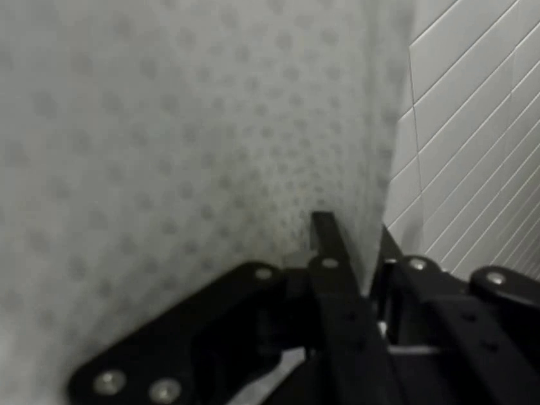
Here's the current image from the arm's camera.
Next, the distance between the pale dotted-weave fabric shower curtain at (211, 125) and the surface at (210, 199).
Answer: That's roughly 2.2 centimetres.
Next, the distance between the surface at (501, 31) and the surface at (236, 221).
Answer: That's roughly 60.8 centimetres.
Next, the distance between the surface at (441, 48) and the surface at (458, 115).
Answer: That's roughly 12.4 centimetres.
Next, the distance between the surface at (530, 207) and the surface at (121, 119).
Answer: That's roughly 111.4 centimetres.
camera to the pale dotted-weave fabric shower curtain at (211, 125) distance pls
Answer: Its depth is about 13.7 centimetres.
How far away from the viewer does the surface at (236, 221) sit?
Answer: About 15.2 centimetres.
